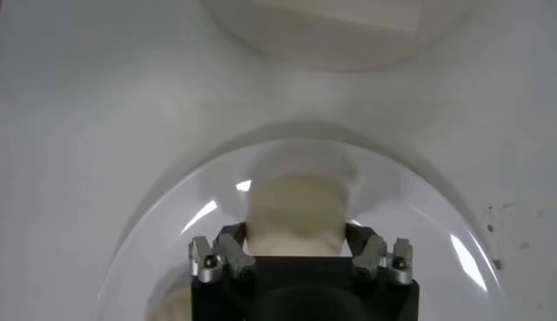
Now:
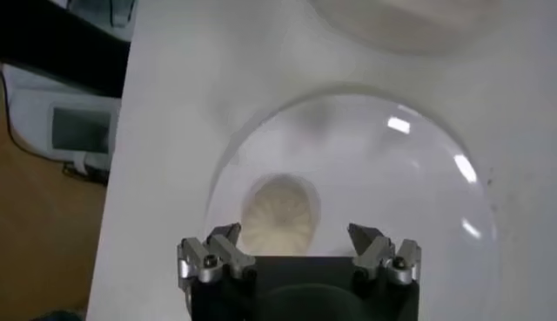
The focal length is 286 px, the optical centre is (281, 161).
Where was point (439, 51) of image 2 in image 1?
[386, 73]
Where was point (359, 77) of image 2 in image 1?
[287, 120]
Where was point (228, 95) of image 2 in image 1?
[120, 166]
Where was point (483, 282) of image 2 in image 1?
out of view
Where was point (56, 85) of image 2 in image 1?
out of view
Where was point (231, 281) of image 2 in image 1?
on the gripper
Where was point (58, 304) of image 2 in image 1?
out of view
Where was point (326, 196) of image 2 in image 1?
hidden
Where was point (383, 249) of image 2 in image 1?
on the gripper
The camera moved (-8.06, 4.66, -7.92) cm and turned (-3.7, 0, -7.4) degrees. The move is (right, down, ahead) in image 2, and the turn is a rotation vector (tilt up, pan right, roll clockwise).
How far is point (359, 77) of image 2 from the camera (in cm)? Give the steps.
Match in image 1: (287, 120)
Lens distortion: small
With the camera's turn undone = (287, 120) rotated by (3.7, 0, 7.4) degrees = (294, 102)
Shift in x = 294 − 359 = -65 px
Pixels from centre = 294 − 281 = 13 px
Depth = (focal length × move right − pixels from centre × move ahead) / shift = (286 × (-8.06) − 13 × (-7.92)) / (-65) = (-2305.16 − (-102.96)) / (-65) = -2202.2 / (-65) = 33.9 cm
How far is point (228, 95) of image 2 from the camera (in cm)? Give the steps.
Match in image 1: (120, 166)
Lens distortion: small
With the camera's turn undone = (120, 166) rotated by (3.7, 0, 7.4) degrees = (121, 127)
Shift in x = 121 − 228 = -107 px
Pixels from centre = 121 − 281 = -160 px
Depth = (focal length × move right − pixels from centre × move ahead) / shift = (286 × (-8.06) − (-160) × (-7.92)) / (-107) = (-2305.16 − 1267.2) / (-107) = -3572.36 / (-107) = 33.4 cm
